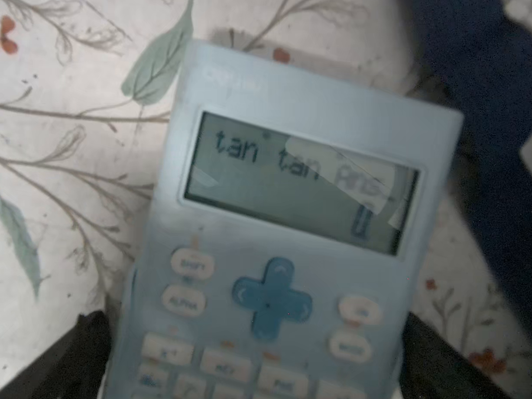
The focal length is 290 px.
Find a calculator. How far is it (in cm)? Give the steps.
Position in the image: (279, 245)
Opposite edges: (144, 233), (411, 298)
Size in the image = sqrt((411 - 144)^2 + (298 - 233)^2) = 275 px
Actual size: about 7.5 cm
Depth = focal length * actual size / size in the image = 290 * 7.5 / 275 = 7.9 cm
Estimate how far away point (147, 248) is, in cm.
8.0
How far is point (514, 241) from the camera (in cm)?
9.0
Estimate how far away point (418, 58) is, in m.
0.091
